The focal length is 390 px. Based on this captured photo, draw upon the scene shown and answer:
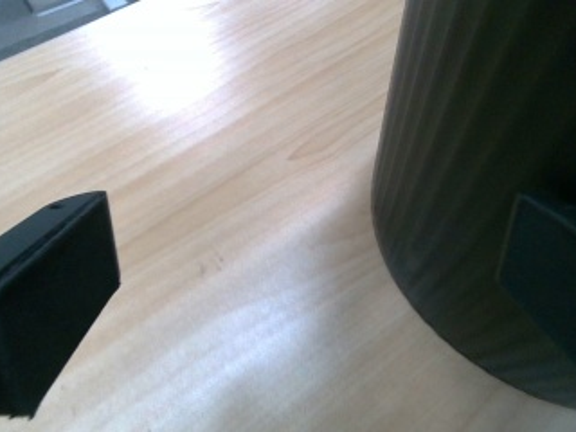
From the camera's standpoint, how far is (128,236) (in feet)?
0.709

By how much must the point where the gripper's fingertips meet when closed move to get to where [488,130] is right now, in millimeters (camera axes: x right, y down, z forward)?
(47, -26, -2)

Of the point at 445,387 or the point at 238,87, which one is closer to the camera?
the point at 445,387

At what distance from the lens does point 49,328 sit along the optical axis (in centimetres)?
6.5

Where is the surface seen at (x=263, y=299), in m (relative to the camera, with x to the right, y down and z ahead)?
(-0.012, 0.042, 0.197)

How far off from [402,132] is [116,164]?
0.175 metres

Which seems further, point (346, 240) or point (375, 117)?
point (375, 117)

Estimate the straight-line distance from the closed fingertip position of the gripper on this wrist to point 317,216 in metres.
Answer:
0.109

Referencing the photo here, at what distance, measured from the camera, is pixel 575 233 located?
7.0 centimetres

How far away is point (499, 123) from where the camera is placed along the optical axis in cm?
10.7

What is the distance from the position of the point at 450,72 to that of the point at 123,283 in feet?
0.583

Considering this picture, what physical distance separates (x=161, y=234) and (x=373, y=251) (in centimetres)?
11.7

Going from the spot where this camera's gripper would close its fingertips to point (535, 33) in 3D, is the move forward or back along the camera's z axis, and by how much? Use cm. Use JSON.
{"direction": "back", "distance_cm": 2.3}

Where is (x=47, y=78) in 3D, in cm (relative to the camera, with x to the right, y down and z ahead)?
(-17.5, -10.1, 28.2)

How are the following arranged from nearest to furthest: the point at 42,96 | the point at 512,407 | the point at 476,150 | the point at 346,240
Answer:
the point at 476,150
the point at 512,407
the point at 346,240
the point at 42,96

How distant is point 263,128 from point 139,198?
0.291 feet

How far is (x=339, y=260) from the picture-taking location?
0.207m

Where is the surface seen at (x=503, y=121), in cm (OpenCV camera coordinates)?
(5.9, -2.6, 10.6)

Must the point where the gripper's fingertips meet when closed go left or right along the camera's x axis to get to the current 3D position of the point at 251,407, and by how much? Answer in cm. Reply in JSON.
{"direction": "left", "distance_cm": 2.6}

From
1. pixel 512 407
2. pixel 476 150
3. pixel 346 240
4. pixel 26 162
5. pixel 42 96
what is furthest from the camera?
pixel 42 96

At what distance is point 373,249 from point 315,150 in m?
0.073

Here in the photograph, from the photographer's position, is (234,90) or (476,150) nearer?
(476,150)

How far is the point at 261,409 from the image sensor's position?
173 millimetres

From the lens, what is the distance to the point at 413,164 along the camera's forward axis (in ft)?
0.497

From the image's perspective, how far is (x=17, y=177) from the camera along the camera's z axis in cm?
23.8

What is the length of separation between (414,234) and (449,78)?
7.0cm

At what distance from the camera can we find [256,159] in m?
0.241
